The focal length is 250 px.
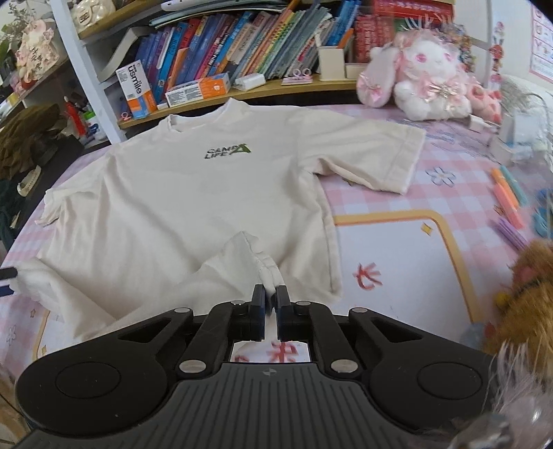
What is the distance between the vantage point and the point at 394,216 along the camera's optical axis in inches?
9.96

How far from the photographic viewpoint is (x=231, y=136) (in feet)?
1.40

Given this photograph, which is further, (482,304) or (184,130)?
(184,130)

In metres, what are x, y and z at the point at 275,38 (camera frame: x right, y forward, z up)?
(0.018, 0.444, 0.412)

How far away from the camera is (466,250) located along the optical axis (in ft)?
0.67

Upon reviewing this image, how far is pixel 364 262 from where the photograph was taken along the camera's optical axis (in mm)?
225

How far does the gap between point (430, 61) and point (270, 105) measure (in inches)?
13.36

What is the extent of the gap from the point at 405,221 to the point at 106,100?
691 millimetres

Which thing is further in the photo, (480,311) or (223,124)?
(223,124)

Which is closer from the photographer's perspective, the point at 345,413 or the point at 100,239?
the point at 345,413

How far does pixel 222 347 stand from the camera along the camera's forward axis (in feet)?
0.22

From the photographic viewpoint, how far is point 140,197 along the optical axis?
362 mm

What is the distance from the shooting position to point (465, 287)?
0.598 ft

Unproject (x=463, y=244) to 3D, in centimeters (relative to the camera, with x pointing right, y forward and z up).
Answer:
(20.2, 21.0, -1.5)

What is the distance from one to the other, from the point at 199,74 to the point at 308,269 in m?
0.53

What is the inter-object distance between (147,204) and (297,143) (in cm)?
24.1

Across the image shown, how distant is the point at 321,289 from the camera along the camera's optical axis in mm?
210

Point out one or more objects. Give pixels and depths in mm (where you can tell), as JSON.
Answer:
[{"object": "cream T-shirt", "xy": [194, 193], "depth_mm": 338}, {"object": "brown furry toy", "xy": [525, 296]}]
